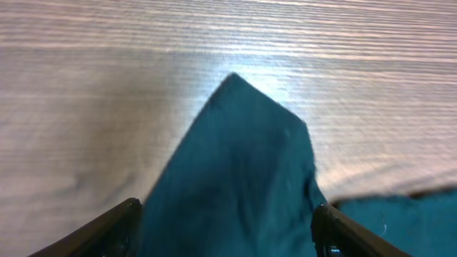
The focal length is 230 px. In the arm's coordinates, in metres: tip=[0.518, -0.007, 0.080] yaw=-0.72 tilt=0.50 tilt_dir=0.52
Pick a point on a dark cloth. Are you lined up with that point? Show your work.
Dark cloth: at (235, 197)
Where the gripper would land: (208, 173)
Error right in the image ~ 0.022 m
Error up in the image ~ -0.019 m
Image right, in the arm's axes = (cos(yaw), sin(yaw)) = (cos(-0.72), sin(-0.72)) = (0.752, -0.659)
Image up, in the arm's axes = (-sin(yaw), cos(yaw)) = (0.659, 0.752)
Move = error right * image right + error up * image up = 0.022 * (0.752, -0.659) + (-0.019) * (0.659, 0.752) = (0.004, -0.029) m
New position = tip + move = (0.518, -0.007) + (0.004, -0.029) = (0.522, -0.036) m
Length of the move = sqrt(0.004**2 + (-0.029)**2) = 0.029 m
Lined up (within 0.02 m)? 0.029 >= 0.02, so no
